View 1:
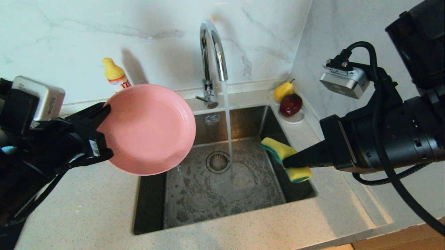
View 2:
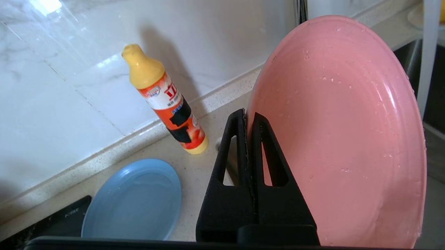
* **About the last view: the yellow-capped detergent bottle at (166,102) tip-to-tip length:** 0.245 m
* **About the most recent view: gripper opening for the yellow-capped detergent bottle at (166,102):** 0.057 m
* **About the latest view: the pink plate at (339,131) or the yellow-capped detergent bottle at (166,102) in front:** the pink plate
